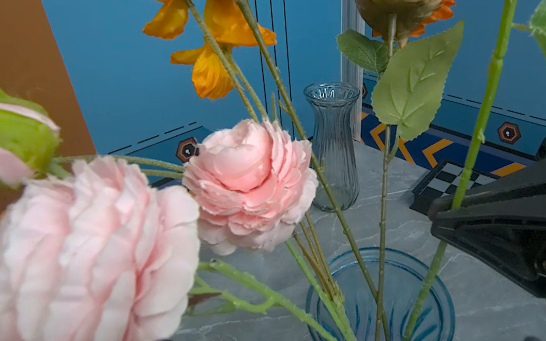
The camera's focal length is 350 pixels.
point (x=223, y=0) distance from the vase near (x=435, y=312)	243 mm
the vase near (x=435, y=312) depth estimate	230 mm
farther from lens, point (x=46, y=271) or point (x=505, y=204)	point (x=505, y=204)
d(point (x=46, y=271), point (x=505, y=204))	192 mm
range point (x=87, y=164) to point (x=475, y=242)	189 mm
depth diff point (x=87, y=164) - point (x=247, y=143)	-54 mm
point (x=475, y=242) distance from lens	183 mm
